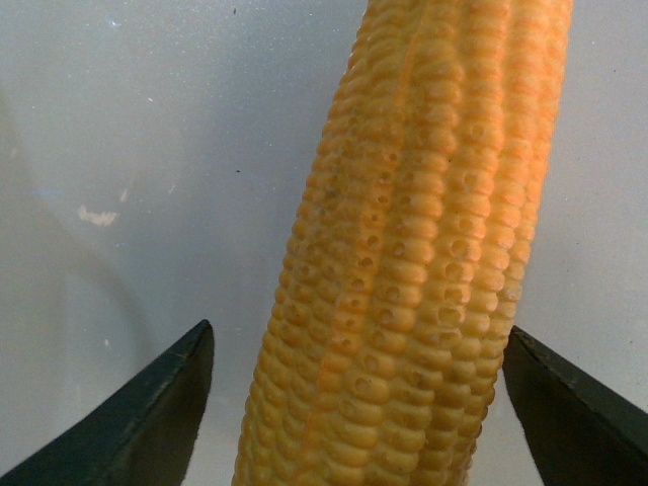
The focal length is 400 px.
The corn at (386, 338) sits 3 centimeters from the gripper's fingertips.
